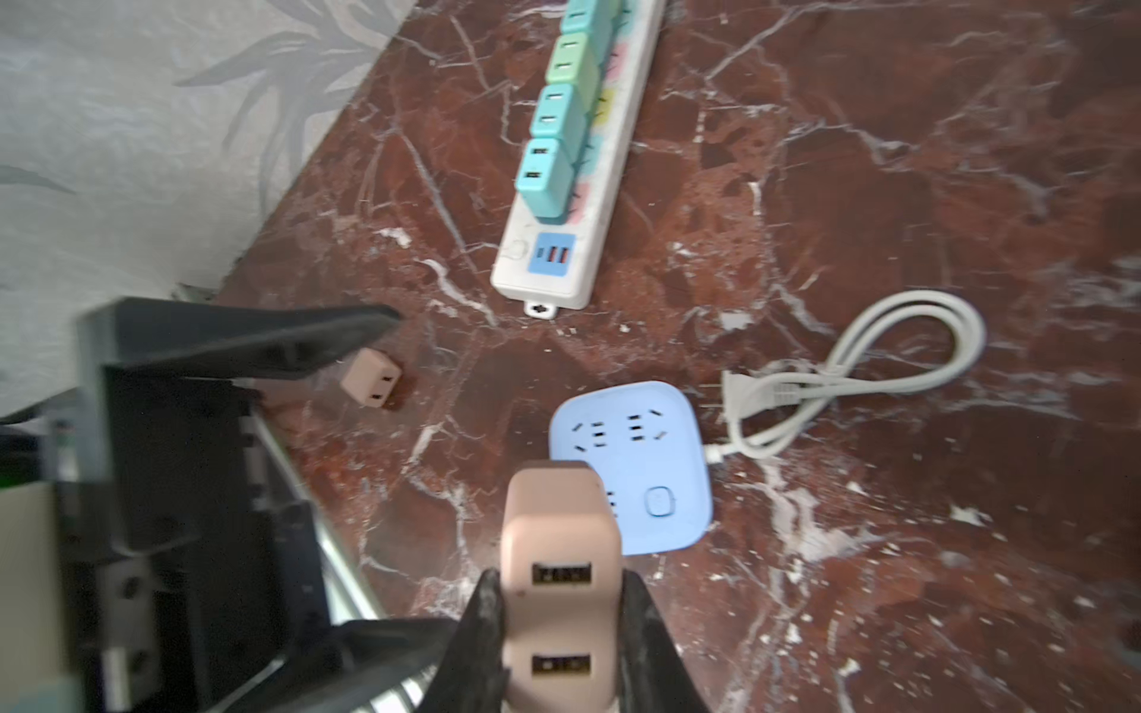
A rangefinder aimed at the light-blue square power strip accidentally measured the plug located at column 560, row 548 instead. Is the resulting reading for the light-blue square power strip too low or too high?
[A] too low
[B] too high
[A] too low

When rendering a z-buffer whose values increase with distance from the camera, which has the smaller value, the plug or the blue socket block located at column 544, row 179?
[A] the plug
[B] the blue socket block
[A] the plug

